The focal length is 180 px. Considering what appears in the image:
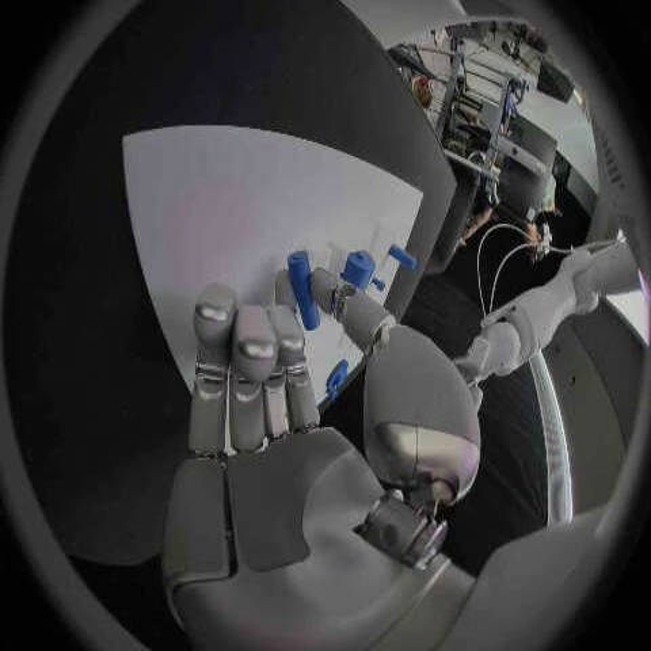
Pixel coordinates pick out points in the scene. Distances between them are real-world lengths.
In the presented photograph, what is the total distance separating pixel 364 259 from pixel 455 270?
286.6cm

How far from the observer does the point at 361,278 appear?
0.164m

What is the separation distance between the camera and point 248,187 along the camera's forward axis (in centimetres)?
8.7

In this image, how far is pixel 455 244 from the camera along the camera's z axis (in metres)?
1.056

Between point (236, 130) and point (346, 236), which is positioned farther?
point (346, 236)

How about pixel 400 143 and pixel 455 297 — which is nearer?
pixel 400 143

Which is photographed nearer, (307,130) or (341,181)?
(307,130)

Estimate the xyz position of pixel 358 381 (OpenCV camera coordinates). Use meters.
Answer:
(0.210, 0.249, 0.969)

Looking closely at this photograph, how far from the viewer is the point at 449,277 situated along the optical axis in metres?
2.292

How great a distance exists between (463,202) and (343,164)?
52.84 inches

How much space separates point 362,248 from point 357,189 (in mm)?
67

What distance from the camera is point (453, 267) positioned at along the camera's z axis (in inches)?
86.88

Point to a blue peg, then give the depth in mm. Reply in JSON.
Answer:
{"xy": [304, 288], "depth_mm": 134}

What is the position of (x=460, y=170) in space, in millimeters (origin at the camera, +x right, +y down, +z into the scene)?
(924, -816, 829)

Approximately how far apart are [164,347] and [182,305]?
0.030 m

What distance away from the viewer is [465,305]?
2.102 metres

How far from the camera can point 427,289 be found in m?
1.988

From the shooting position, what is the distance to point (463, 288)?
7.181ft
